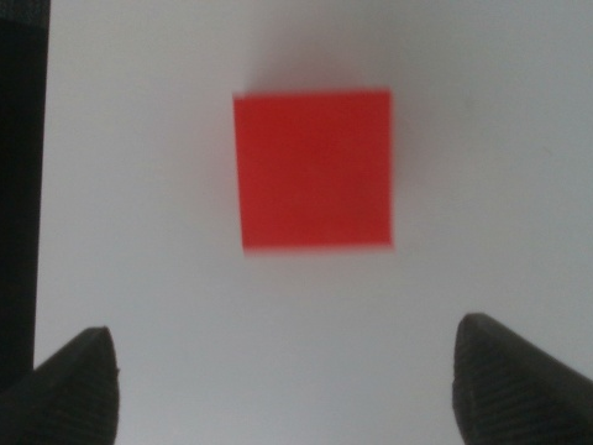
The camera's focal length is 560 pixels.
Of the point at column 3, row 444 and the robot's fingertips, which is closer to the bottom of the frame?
the point at column 3, row 444
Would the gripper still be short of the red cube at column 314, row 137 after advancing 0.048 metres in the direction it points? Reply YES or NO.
YES
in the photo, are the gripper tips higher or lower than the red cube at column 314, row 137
lower
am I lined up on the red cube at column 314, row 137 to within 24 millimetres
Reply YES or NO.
NO
